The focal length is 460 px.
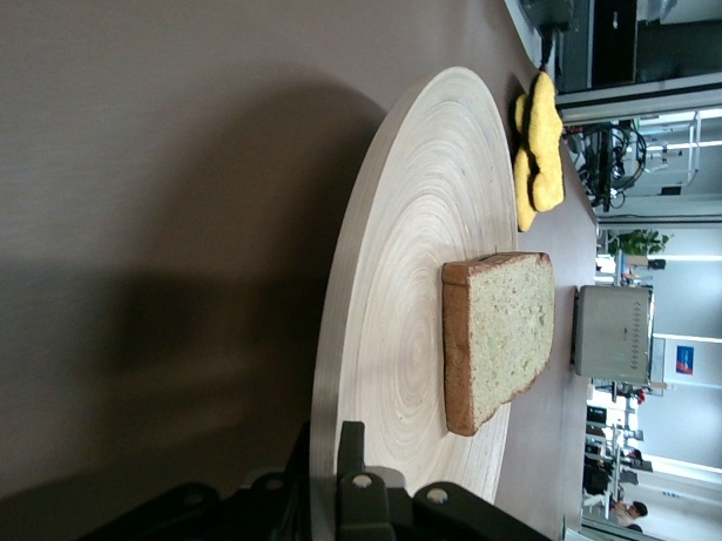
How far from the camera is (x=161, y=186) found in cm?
14.4

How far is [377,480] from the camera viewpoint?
118mm

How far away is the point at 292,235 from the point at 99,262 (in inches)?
3.41

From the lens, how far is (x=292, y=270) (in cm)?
20.2

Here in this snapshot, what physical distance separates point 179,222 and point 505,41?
48.1 cm

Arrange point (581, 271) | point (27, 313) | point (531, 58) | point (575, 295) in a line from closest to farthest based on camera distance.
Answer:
point (27, 313)
point (531, 58)
point (575, 295)
point (581, 271)

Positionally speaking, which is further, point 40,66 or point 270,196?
point 270,196

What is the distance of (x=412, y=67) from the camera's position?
0.993 ft

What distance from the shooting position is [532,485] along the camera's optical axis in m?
0.752

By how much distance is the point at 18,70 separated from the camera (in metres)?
0.110

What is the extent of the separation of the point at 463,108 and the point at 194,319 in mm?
170

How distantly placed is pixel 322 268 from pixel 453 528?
0.142 meters

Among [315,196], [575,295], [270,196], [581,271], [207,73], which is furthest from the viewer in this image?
[581,271]

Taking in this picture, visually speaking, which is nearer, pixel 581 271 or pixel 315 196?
pixel 315 196

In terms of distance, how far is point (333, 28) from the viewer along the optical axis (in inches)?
8.79

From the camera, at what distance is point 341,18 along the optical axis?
8.98 inches

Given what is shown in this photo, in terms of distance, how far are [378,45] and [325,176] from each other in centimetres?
9.7

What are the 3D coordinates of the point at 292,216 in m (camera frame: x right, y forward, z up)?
(-0.030, 0.201, 0.024)

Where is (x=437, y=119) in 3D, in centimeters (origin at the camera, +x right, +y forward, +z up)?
(3.7, 21.9, 7.3)

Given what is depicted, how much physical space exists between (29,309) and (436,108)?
175mm

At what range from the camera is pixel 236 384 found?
0.572 feet

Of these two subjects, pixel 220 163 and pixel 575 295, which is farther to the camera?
pixel 575 295

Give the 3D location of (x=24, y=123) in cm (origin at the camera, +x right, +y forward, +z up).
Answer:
(-8.3, 11.1, 3.6)
